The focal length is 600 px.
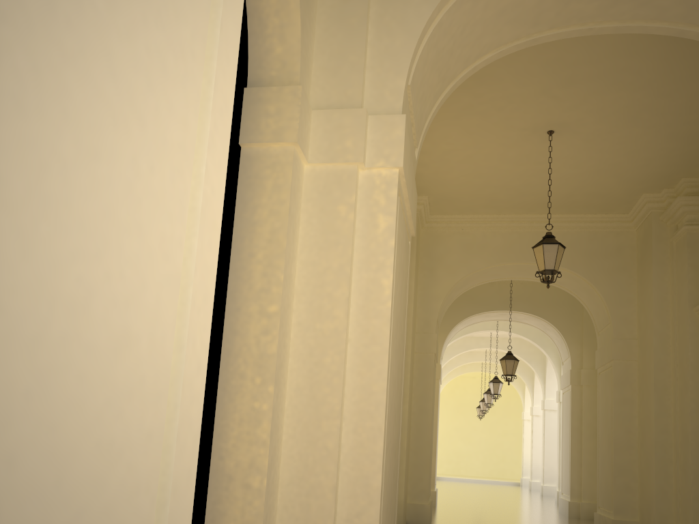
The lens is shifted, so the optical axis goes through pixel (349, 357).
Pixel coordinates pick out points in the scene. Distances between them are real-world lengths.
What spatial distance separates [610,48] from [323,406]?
6.31 meters

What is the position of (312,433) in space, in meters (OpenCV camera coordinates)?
(-0.26, 0.53, 4.18)

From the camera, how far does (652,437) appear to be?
10.9 meters

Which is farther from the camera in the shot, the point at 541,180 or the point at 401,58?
the point at 541,180

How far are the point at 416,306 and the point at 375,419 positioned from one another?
29.4 feet

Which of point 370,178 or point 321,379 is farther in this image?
point 370,178

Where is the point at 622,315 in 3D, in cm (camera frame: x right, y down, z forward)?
(559, -85, 1222)

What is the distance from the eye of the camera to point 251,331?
406 centimetres

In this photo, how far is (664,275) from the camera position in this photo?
36.9 feet

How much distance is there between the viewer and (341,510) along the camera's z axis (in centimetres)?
416

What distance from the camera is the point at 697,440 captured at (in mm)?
9998

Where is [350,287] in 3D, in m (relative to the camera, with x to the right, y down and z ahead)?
(0.01, -0.51, 4.36)

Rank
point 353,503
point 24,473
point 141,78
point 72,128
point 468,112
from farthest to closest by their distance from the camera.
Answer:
1. point 468,112
2. point 353,503
3. point 141,78
4. point 72,128
5. point 24,473

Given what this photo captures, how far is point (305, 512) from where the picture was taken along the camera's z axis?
4.10 metres

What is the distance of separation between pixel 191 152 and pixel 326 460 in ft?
10.6

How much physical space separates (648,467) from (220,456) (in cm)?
972

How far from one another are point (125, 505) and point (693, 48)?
8.87 metres

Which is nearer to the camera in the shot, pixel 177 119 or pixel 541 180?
pixel 177 119

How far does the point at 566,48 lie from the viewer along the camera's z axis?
24.6 ft

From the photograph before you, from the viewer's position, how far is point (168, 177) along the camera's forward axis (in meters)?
1.00

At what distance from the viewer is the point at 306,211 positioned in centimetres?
445

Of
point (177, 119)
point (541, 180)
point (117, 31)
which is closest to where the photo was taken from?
point (117, 31)

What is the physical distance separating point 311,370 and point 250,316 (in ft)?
1.89
